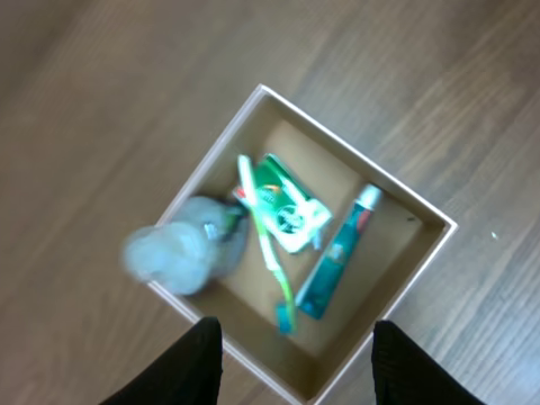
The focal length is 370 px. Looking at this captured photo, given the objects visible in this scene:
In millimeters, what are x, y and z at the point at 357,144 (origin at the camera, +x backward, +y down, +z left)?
(-375, -60, -91)

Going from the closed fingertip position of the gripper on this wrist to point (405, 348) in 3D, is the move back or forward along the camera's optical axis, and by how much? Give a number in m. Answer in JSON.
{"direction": "back", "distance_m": 0.023}

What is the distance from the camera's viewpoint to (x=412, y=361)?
6.7 centimetres

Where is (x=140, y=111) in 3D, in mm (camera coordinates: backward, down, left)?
(-425, -102, 145)

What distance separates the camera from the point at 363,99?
0.374 meters

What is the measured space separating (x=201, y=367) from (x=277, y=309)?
314 millimetres

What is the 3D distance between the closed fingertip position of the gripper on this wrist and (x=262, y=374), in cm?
21.8

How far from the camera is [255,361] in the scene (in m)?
0.296

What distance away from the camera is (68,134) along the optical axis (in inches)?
17.45

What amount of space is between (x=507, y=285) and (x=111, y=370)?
17.08 inches

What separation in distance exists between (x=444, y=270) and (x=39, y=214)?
1.500ft

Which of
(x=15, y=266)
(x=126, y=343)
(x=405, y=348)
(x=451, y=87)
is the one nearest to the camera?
(x=405, y=348)

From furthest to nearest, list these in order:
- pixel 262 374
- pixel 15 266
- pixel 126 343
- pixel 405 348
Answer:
pixel 15 266 → pixel 126 343 → pixel 262 374 → pixel 405 348

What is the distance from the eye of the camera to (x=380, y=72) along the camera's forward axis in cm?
37.1

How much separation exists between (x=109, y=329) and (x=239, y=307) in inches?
6.43

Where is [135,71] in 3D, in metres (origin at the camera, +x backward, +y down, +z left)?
(-0.427, -0.149, 0.151)

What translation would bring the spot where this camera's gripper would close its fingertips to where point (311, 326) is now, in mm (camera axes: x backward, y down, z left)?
(-283, 95, -36)

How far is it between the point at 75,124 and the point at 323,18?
1.003 ft

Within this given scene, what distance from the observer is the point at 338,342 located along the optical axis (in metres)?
0.357

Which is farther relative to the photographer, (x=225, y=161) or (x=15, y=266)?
(x=15, y=266)

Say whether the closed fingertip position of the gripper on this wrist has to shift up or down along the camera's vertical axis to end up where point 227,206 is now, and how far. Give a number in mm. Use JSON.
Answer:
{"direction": "up", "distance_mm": 31}

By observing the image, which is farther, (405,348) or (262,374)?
(262,374)

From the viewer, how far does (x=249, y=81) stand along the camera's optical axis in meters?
0.400

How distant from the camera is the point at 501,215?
1.128 ft

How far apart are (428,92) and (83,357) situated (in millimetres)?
477

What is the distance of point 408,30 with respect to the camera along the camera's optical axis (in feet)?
1.203

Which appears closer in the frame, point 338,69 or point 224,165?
point 224,165
